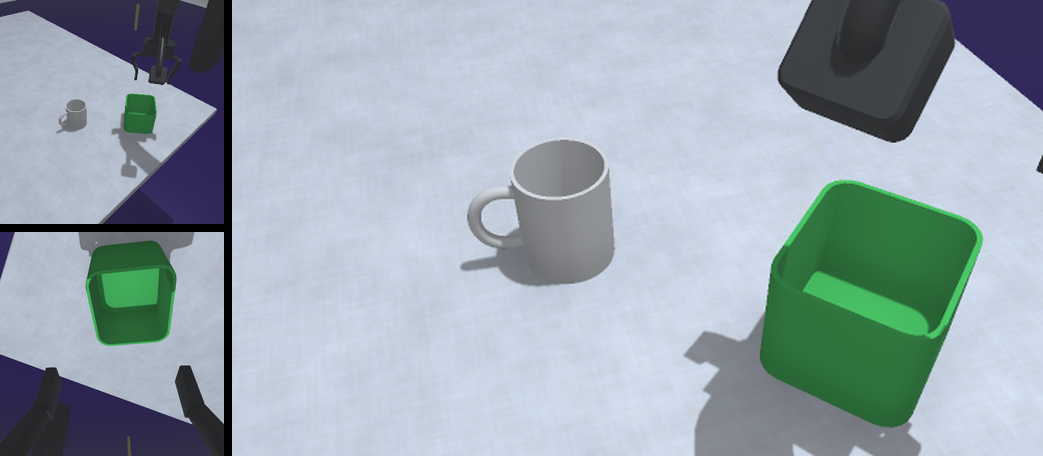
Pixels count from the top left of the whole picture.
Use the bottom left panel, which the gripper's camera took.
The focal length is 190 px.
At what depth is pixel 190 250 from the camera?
0.279m

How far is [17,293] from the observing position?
0.328 metres

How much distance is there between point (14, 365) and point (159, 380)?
5.681 ft

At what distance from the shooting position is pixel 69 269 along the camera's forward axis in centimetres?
29.9

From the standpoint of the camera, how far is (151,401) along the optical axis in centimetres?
57.8

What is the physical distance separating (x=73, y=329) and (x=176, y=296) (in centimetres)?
20.4

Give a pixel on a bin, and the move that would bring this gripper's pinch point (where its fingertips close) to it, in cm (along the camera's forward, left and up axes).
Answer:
[130,293], offset (17.3, -2.7, 11.1)

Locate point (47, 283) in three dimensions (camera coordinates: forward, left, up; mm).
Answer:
(316, 106, 100)

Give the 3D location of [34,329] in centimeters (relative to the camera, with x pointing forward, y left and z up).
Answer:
(38.4, 15.6, 2.8)

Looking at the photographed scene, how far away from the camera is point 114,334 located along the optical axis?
0.304 m

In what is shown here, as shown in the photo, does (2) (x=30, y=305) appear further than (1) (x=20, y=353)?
No

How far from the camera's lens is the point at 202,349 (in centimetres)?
42.3

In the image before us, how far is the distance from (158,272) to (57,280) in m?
0.164

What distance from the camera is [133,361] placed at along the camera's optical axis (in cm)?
45.0

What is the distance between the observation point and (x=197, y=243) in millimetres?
272

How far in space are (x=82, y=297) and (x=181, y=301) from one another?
0.175 meters

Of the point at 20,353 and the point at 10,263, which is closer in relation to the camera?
the point at 10,263

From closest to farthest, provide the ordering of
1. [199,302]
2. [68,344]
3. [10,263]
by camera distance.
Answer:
[10,263], [199,302], [68,344]
